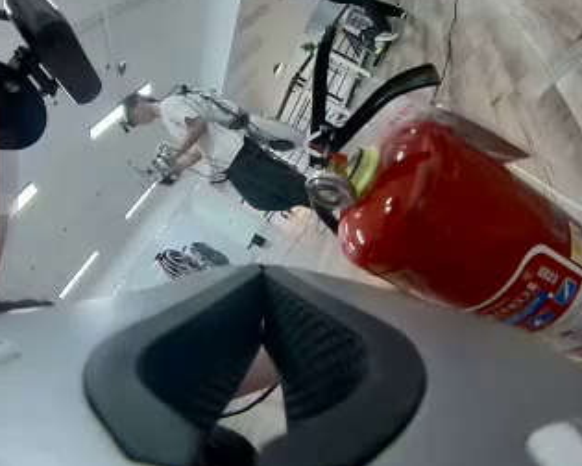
Point (481,50) further away than point (411,222)? True or false? -> true
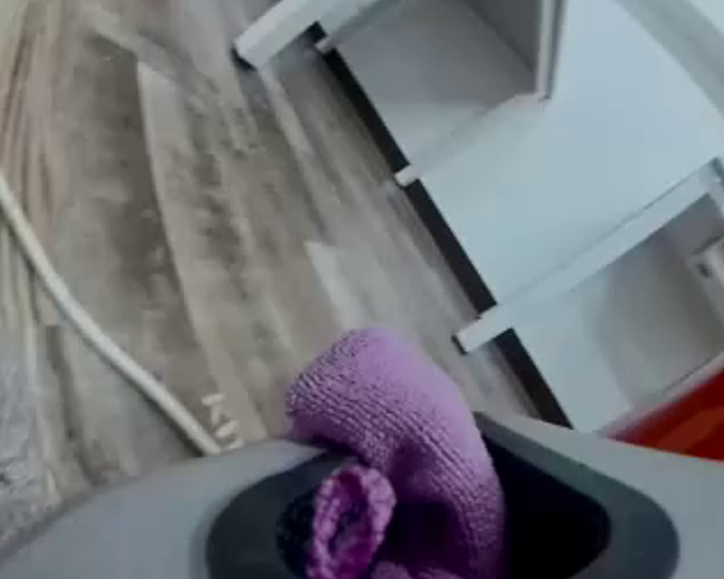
Point (134,178) further away than point (265,35)? True or false? -> false
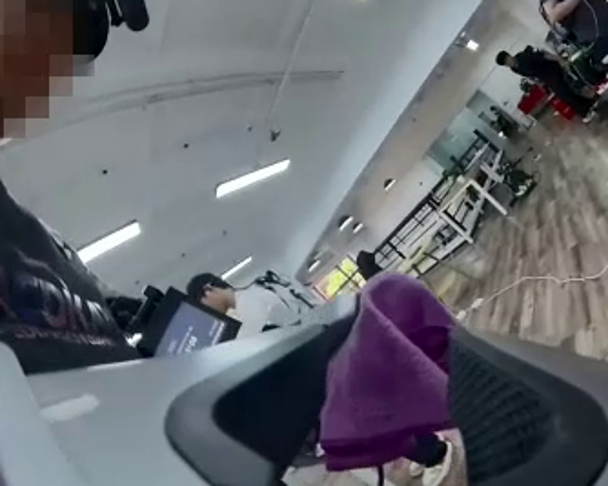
Point (567,334) further away than point (293,99)? True or false? -> false
